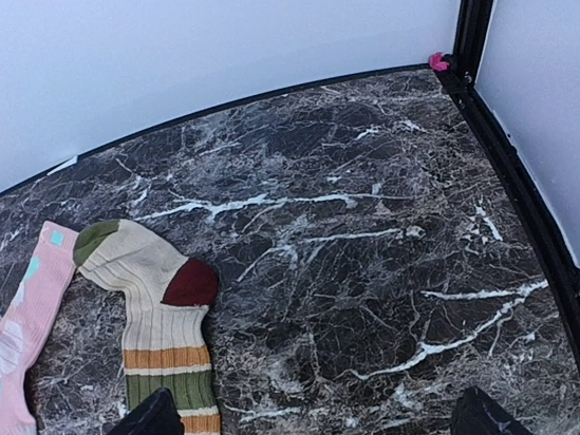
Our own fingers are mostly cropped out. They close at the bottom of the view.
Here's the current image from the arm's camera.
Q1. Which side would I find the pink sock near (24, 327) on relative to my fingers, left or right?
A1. My answer: left.

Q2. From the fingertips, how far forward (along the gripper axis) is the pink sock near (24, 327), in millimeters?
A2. The pink sock near (24, 327): 171 mm.

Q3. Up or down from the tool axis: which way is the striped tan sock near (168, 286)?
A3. You'd move down.

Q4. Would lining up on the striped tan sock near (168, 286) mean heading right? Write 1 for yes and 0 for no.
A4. 0

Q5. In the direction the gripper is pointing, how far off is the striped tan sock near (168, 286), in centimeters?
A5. Around 19.5 cm to go.

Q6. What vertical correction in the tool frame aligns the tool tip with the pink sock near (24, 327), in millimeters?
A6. Move 120 mm down.

